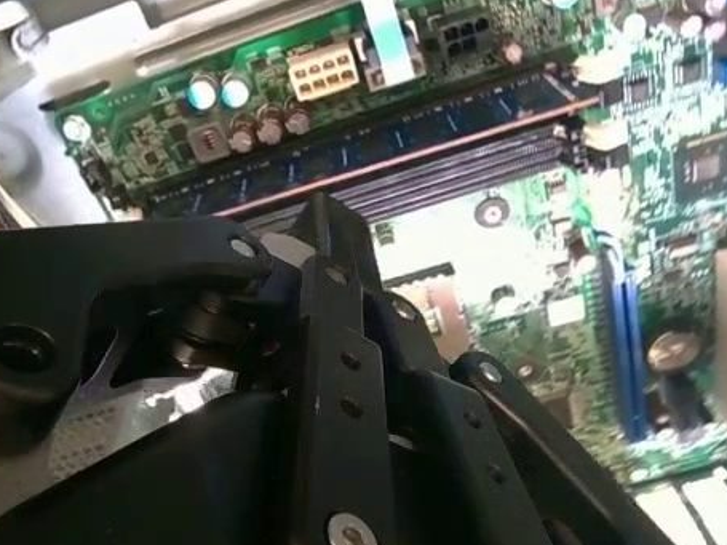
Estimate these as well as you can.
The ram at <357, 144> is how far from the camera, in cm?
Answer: 18.1
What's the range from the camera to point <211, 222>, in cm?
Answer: 11.1
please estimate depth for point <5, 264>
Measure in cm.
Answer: 7.5
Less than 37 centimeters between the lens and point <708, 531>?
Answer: yes
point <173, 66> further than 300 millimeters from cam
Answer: no
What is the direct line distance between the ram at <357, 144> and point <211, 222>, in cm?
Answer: 8.0
